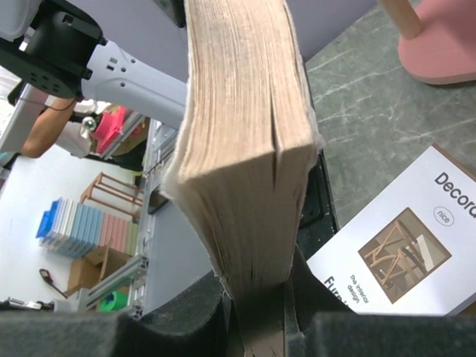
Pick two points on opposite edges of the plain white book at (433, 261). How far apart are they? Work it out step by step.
Physical size ≈ 15.3 cm
Edge pixels: (375, 198), (472, 303)
Apparent size = √((472 − 375)² + (303 − 198)²) = 143 px
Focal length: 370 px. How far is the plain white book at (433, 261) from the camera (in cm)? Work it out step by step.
Depth = focal length × physical size ÷ apparent size = 370 × 15.3 ÷ 143 = 39.6 cm
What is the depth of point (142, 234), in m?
0.950
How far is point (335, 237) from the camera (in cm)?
45.6
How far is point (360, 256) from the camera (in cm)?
41.9
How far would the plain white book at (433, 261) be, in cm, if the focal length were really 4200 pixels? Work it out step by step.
Depth = focal length × physical size ÷ apparent size = 4200 × 15.3 ÷ 143 = 449.4 cm
